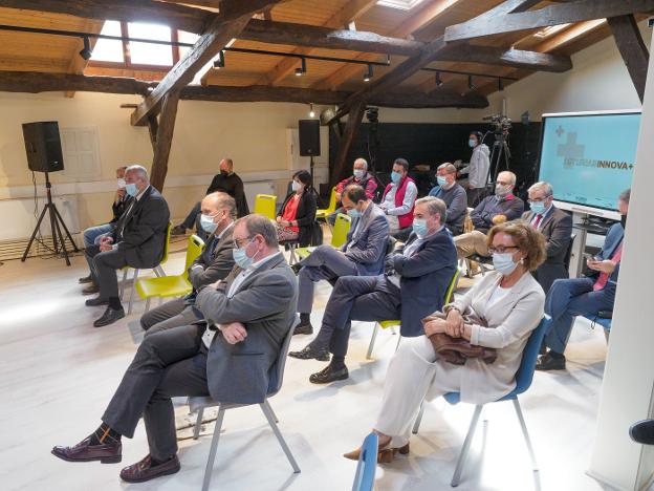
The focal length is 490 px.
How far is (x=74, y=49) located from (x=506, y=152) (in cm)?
616

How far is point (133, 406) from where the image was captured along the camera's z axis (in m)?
2.11

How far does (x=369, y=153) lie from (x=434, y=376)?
7.45 m

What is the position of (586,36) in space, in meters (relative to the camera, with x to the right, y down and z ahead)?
(4.13, -3.33, 7.86)

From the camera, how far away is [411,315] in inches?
117

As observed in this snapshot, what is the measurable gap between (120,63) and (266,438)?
6.08 meters

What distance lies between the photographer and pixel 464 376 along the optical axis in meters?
2.17

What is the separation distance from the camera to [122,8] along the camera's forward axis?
4672 mm

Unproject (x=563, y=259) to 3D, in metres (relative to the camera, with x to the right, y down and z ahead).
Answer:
(1.81, 0.11, 3.78)

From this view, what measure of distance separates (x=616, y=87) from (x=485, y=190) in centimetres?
280

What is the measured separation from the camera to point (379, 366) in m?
3.36

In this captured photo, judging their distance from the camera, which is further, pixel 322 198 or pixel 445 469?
pixel 322 198

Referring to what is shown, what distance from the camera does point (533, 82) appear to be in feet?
31.0

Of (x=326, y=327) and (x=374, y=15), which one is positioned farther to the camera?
(x=374, y=15)

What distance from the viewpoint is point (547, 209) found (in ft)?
12.6

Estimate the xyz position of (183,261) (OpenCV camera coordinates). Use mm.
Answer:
(-1749, 199, 6035)

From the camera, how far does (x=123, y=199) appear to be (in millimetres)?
5148

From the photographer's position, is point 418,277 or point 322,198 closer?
point 418,277

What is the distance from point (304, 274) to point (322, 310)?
79cm

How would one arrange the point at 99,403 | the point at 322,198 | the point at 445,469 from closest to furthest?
the point at 445,469 < the point at 99,403 < the point at 322,198

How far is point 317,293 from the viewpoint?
16.1 feet

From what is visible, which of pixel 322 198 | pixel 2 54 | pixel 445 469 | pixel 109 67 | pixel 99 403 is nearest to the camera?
pixel 445 469

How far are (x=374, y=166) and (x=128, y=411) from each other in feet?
23.9
